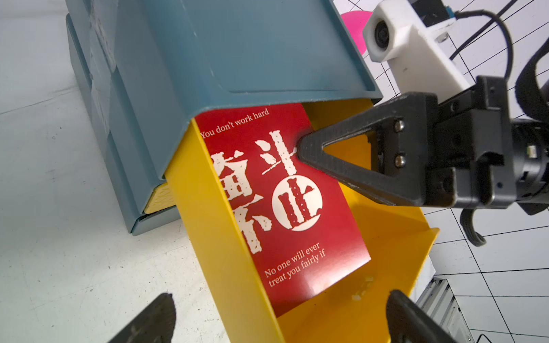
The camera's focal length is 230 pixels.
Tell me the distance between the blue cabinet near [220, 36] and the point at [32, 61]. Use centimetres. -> 27.7 cm.
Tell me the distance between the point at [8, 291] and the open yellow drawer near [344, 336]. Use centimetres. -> 25.9 cm.
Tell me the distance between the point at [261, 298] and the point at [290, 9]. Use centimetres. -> 18.2 cm.
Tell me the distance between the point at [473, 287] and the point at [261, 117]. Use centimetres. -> 75.4 cm.
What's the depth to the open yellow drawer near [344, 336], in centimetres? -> 13.9 cm.
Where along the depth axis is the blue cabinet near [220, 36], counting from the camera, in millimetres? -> 111 mm.
